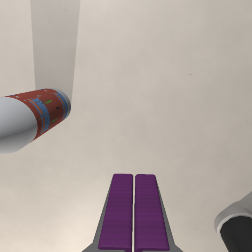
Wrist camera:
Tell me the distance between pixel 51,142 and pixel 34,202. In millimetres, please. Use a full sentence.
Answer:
A string stretched from pixel 51,142 to pixel 34,202 would measure 156 mm.
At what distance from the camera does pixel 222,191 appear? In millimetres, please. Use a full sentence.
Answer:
The distance between the lens and pixel 222,191 is 352 mm.
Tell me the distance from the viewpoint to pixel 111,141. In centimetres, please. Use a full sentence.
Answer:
Looking through the camera, pixel 111,141 is about 33.3 cm away.
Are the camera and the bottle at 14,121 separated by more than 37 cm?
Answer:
no
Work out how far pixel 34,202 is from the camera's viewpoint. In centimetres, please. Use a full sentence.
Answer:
The depth of pixel 34,202 is 38.9 cm.
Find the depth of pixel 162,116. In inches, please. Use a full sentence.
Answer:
The depth of pixel 162,116 is 12.2 in.
